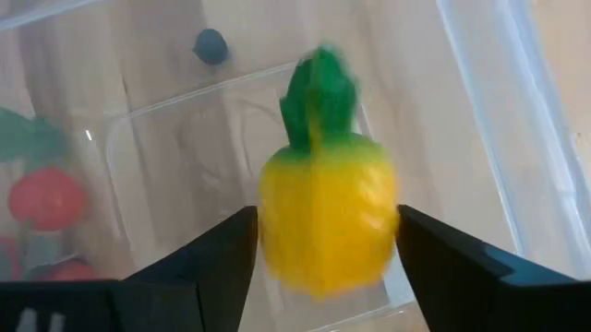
Operator: The small red fruit at (x=48, y=199) — how wide is it in reality in m?
Robot: Roughly 0.031 meters
Operator: Distance, the small red fruit at (x=48, y=199) to the toy pineapple at (x=327, y=211) in m?
Robot: Roughly 0.134 meters
Operator: Say the depth of the small red fruit at (x=48, y=199). Measure in m.
Robot: Roughly 0.137 meters
